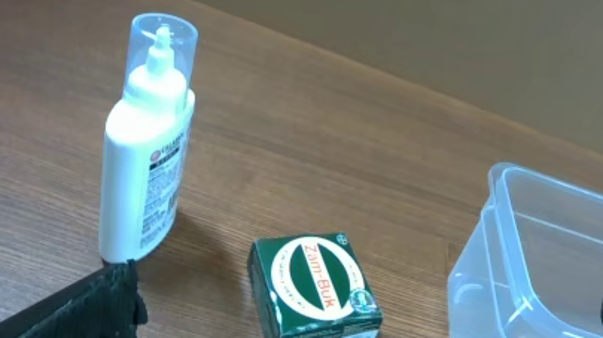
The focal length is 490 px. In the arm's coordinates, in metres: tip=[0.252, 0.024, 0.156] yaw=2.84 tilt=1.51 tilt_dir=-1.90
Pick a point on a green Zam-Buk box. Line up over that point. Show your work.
Green Zam-Buk box: at (319, 311)
Going straight down, the gripper lands: below the image
Gap right in the image ~ 0.021 m
Gap up in the image ~ 0.107 m
Image right, in the arm's axes = (cos(yaw), sin(yaw)) = (cos(2.84), sin(2.84)) = (-0.955, 0.297)
Image up, in the arm's axes = (-sin(yaw), cos(yaw)) = (-0.297, -0.955)
Move = gap right * image right + gap up * image up = 0.021 * (-0.955, 0.297) + 0.107 * (-0.297, -0.955) = (-0.052, -0.096) m
New position = tip + move = (0.252, 0.024) + (-0.052, -0.096) = (0.200, -0.072) m
Distance to move = sqrt((-0.052)**2 + (-0.096)**2) = 0.109 m
Lined up before moving (within 0.02 m)? 0.109 >= 0.02, so no
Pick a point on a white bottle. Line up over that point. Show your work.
White bottle: at (151, 116)
Going straight down, the gripper lands: below the image
Gap right in the image ~ -0.087 m
Gap up in the image ~ 0.133 m
Image right, in the arm's axes = (cos(yaw), sin(yaw)) = (cos(2.84), sin(2.84)) = (-0.955, 0.297)
Image up, in the arm's axes = (-sin(yaw), cos(yaw)) = (-0.297, -0.955)
Move = gap right * image right + gap up * image up = -0.087 * (-0.955, 0.297) + 0.133 * (-0.297, -0.955) = (0.044, -0.153) m
New position = tip + move = (0.252, 0.024) + (0.044, -0.153) = (0.296, -0.129) m
Distance to move = sqrt(0.044**2 + (-0.153)**2) = 0.159 m
Lined up before moving (within 0.02 m)? 0.159 >= 0.02, so no
